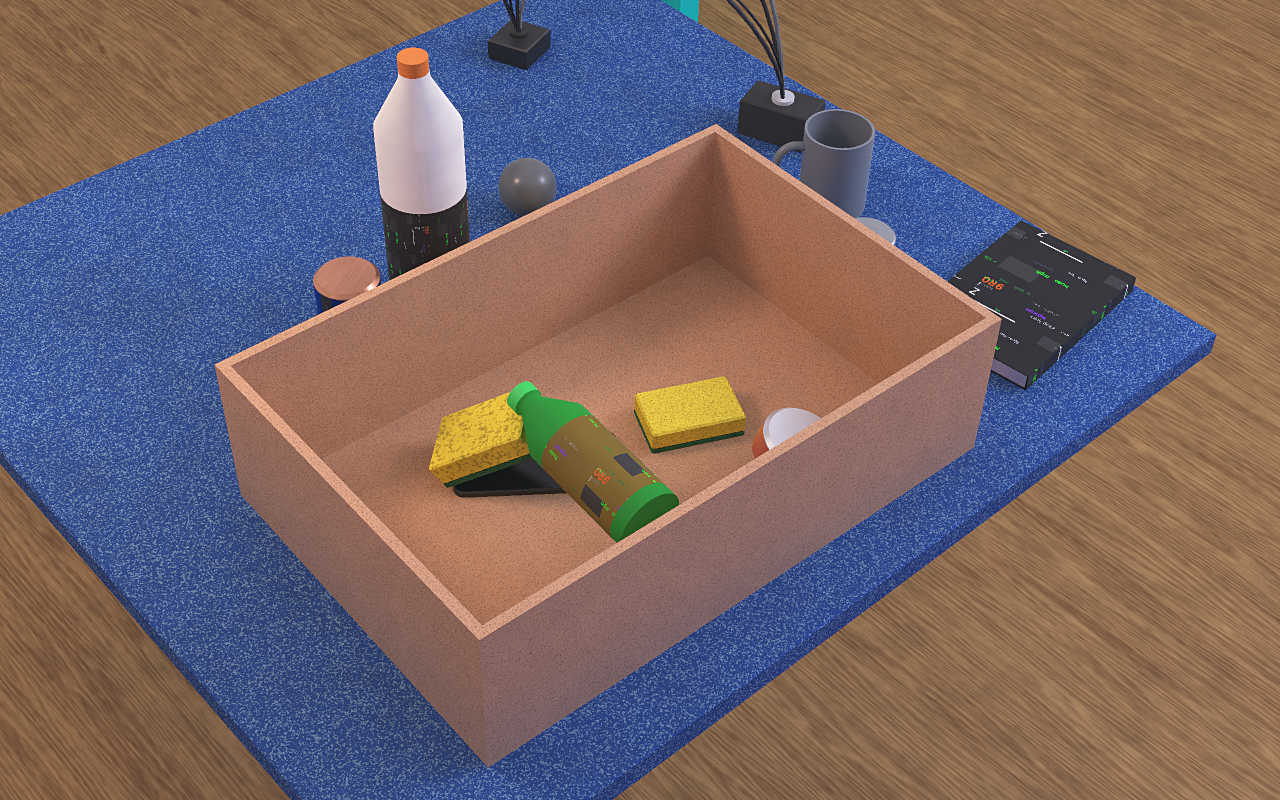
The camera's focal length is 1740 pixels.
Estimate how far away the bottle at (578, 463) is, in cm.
157.1
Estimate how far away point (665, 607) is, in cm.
150.6
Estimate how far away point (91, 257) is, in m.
1.929
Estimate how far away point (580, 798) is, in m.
1.438
